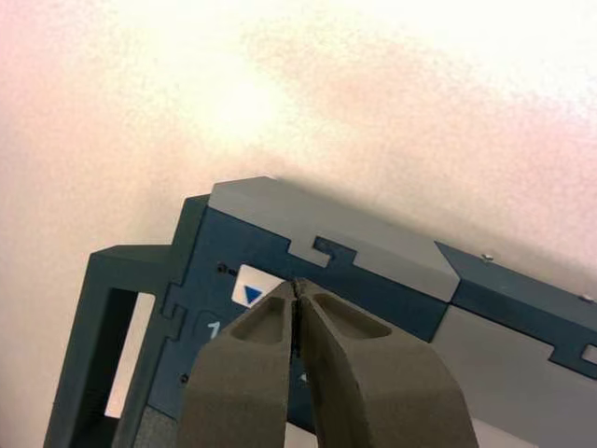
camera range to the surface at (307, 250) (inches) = 6
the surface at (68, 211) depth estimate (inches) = 11
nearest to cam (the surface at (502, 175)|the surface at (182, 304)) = surface at (182, 304)
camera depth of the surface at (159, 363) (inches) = 7
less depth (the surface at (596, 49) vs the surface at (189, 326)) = surface at (189, 326)
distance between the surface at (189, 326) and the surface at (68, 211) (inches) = 7
